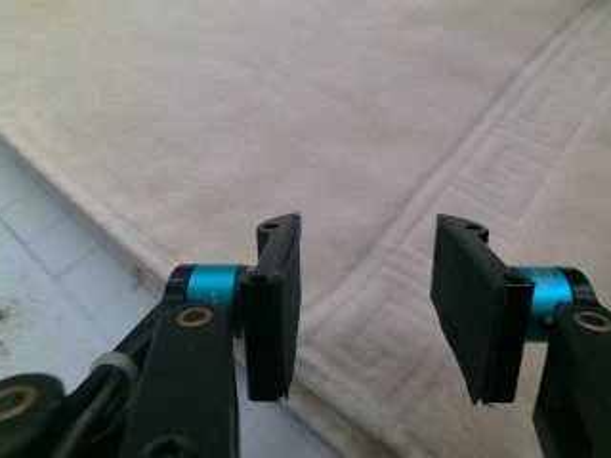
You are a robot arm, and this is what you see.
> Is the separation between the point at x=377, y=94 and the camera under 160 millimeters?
No
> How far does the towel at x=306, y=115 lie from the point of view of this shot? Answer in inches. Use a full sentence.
The distance between the lens and the towel at x=306, y=115 is 8.3 inches.
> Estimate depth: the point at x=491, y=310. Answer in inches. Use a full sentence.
The estimated depth of the point at x=491, y=310 from the camera is 2.8 inches.
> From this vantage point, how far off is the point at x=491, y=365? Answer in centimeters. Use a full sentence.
Seen from the camera, the point at x=491, y=365 lies at a depth of 7.3 centimeters.
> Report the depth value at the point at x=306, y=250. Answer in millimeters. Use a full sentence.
The point at x=306, y=250 appears at a camera distance of 166 millimeters.
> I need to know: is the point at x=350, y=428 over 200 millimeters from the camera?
No
